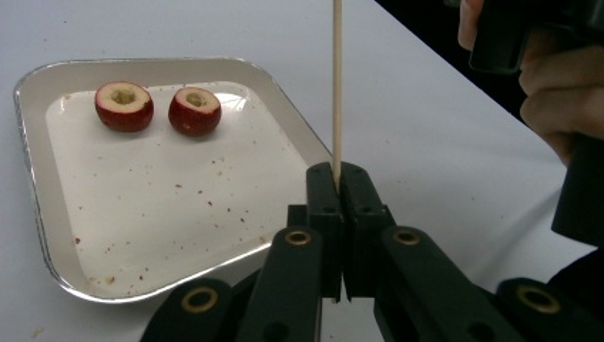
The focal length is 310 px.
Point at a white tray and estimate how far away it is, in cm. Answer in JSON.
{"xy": [160, 203], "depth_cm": 15.9}
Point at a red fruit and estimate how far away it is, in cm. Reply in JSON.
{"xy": [123, 100], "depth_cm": 17.9}
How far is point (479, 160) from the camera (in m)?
0.300
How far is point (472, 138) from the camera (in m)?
0.322
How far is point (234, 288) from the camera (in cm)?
6.4
